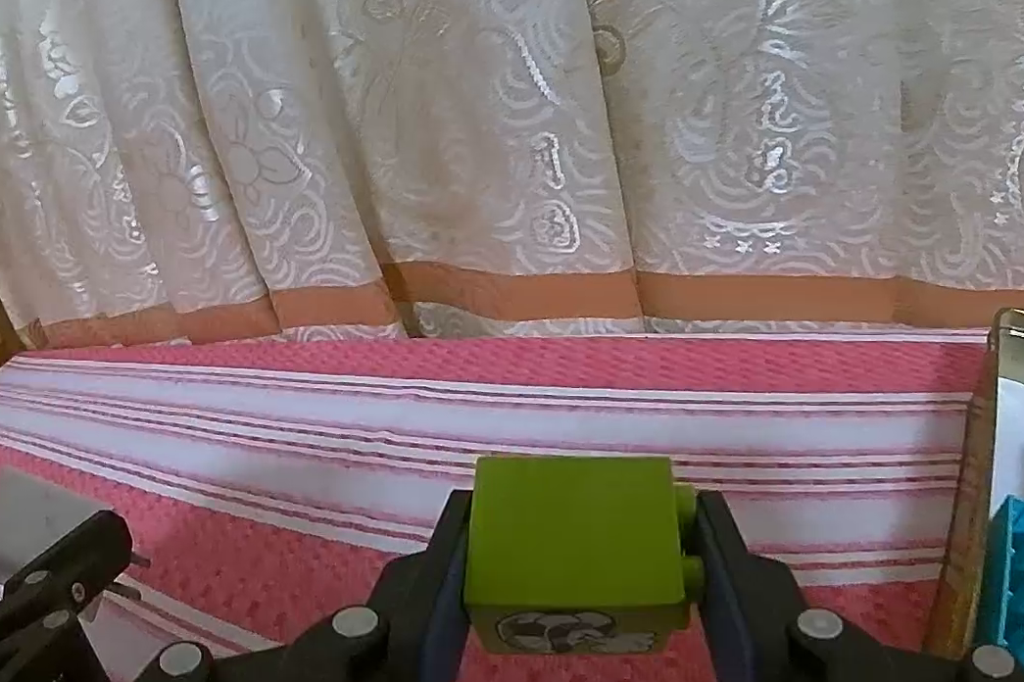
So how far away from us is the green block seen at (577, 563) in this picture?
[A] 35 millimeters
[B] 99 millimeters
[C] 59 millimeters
[B] 99 millimeters
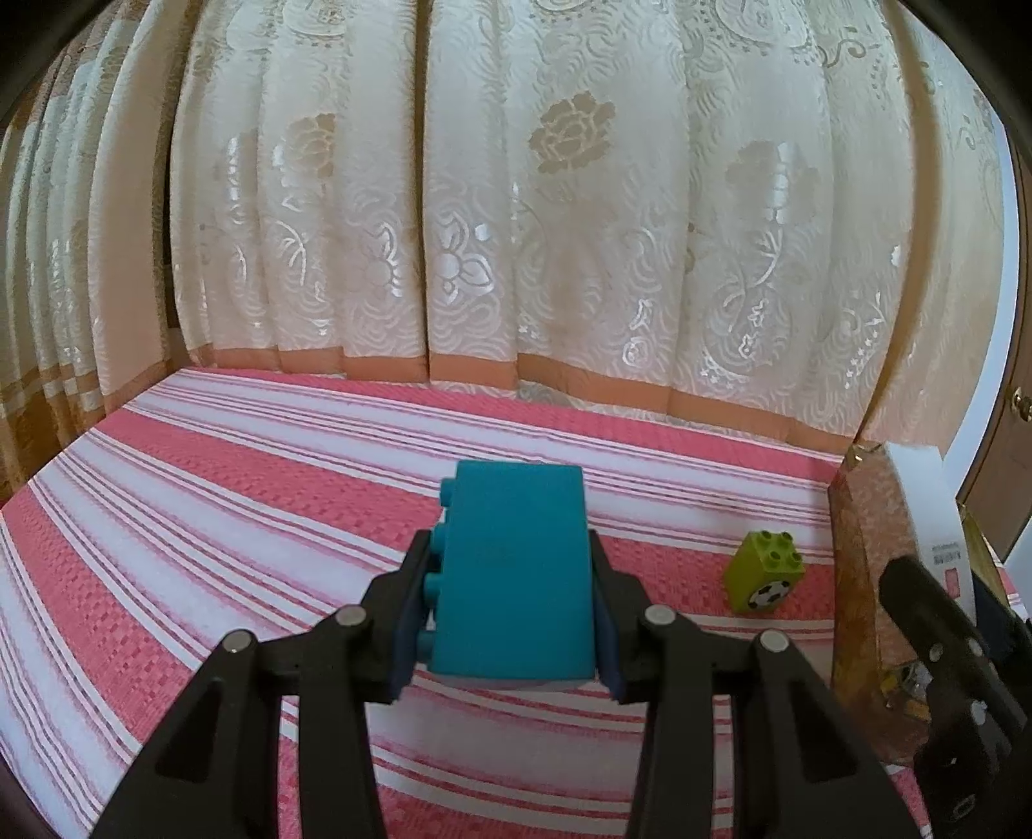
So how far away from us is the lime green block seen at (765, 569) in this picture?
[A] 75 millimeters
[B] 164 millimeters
[B] 164 millimeters
